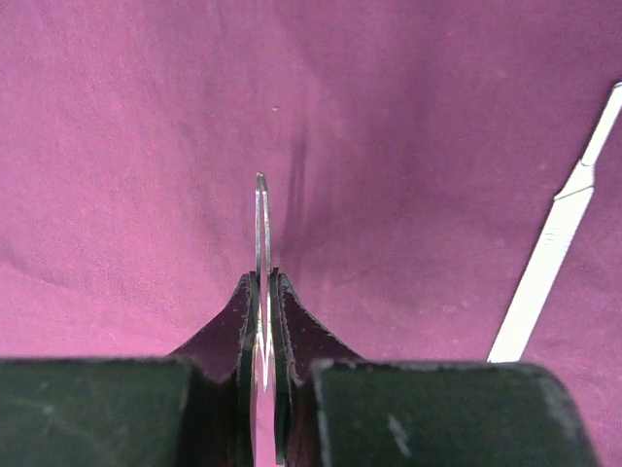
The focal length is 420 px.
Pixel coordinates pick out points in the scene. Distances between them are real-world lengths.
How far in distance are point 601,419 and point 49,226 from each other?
0.779 ft

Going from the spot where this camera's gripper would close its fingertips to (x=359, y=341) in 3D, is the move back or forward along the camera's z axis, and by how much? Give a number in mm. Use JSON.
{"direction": "forward", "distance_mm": 25}

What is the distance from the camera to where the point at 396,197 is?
0.142 m

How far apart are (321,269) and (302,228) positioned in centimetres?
1.9

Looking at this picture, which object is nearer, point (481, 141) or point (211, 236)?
point (481, 141)

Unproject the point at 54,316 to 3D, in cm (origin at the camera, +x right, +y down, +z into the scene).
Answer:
(-12.0, 3.9, 18.5)

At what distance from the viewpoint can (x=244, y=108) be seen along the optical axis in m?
0.132

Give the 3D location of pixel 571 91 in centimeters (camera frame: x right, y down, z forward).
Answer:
(7.1, -3.9, 12.3)

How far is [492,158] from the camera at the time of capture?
0.133 m

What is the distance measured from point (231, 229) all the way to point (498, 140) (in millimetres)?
92

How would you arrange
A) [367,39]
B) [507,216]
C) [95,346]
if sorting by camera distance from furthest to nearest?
[95,346]
[507,216]
[367,39]

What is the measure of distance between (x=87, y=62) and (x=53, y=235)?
7.4 centimetres

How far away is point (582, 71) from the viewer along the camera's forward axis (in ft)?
0.394

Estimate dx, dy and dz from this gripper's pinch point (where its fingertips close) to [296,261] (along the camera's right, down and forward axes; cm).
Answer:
(1.1, -0.7, 0.9)

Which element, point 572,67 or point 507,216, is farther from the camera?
point 507,216

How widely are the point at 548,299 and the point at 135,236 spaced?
0.154 m

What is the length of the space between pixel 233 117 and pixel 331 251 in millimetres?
58

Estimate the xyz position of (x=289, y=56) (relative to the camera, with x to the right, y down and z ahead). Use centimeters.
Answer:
(-0.7, -5.2, 12.4)

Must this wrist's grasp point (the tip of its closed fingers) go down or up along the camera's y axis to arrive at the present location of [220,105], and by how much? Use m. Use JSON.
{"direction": "up", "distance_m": 0.058}

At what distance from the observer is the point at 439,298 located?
6.30 inches

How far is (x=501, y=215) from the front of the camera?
0.466 feet

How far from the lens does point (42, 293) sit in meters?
0.179

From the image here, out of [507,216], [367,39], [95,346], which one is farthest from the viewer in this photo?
[95,346]

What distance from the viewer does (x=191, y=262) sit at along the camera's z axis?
0.163 meters

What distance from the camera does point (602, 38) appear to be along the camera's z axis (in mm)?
116

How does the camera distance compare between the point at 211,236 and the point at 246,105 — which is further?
the point at 211,236

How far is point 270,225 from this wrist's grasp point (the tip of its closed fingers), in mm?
21
